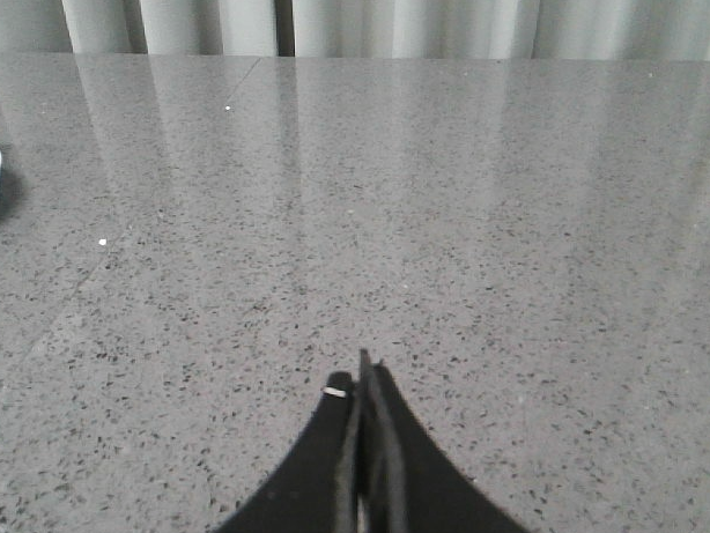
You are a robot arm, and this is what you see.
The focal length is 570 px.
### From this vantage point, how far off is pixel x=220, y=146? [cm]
around 41.0 centimetres

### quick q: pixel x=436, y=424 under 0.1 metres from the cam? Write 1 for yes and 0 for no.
0

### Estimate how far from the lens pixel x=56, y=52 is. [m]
around 0.685 metres

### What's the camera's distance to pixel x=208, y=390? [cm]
around 20.5 centimetres

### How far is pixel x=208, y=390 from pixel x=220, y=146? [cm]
around 24.7 centimetres

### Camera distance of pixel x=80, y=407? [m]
around 0.198 metres

